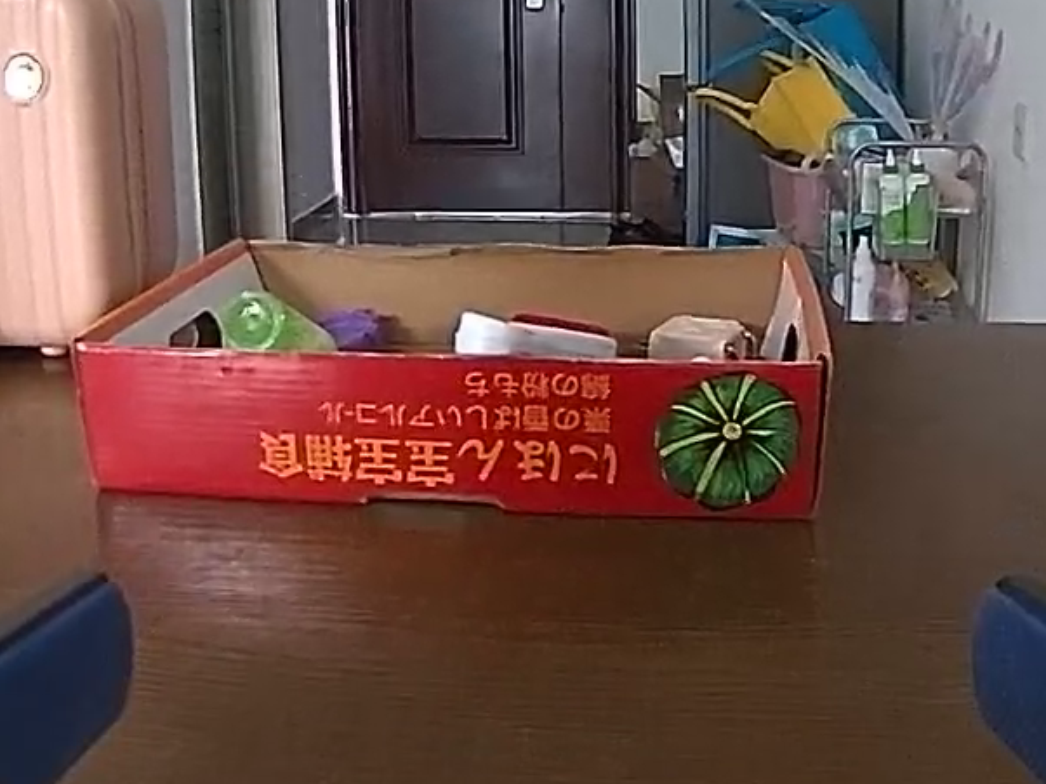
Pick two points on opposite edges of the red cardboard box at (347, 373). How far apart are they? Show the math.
Real size ≈ 32.5 cm
Endpoints: (75, 367), (827, 385)
Size in pixels = √((827 − 75)² + (385 − 367)²) = 752 px
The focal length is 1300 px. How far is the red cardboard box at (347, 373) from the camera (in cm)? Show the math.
Distance from the camera = focal length × real size / size in pixels = 1300 × 32.5 / 752 = 56.2 cm
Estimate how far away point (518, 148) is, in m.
5.126
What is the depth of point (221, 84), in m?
4.216
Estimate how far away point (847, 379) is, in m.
0.723
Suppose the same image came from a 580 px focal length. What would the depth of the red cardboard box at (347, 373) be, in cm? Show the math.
Distance from the camera = focal length × real size / size in pixels = 580 × 32.5 / 752 = 25.1 cm
